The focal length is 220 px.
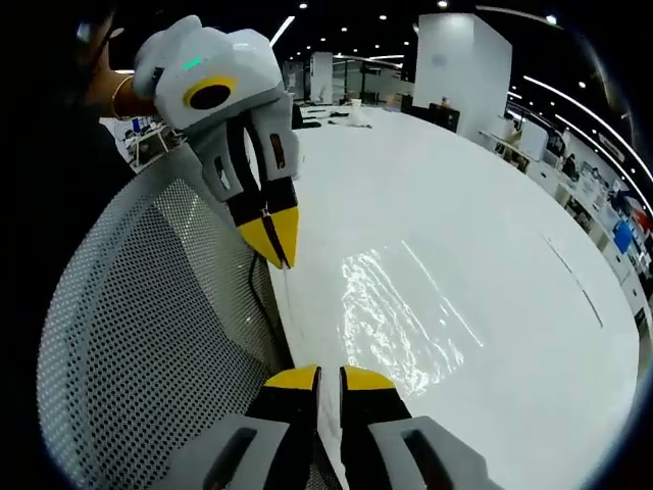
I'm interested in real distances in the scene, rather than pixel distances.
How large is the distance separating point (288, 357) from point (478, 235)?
34.3cm

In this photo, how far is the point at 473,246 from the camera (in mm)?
282

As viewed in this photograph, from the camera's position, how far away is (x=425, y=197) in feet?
1.217

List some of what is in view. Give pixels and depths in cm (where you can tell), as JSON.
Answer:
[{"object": "bag", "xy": [393, 316], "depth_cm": 20.6}, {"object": "white table", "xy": [458, 193], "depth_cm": 40.0}, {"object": "dark cable", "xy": [251, 278]}]

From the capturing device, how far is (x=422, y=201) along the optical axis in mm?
361

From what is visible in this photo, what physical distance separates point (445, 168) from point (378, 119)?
676 millimetres

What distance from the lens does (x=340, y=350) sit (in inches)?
7.21

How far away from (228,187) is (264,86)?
0.240 feet

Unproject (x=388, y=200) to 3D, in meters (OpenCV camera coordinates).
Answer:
(0.106, -0.106, 0.355)

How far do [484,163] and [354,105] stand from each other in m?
1.021

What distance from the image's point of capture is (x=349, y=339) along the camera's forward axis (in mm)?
191

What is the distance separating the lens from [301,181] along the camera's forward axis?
1.305 ft

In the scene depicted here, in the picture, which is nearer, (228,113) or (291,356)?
(228,113)

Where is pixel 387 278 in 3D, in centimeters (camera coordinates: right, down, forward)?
(6.8, 1.9, 24.0)

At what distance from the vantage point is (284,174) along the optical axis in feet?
0.437

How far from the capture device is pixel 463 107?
1714mm

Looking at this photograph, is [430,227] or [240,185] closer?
[240,185]

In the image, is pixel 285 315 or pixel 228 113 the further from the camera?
pixel 285 315
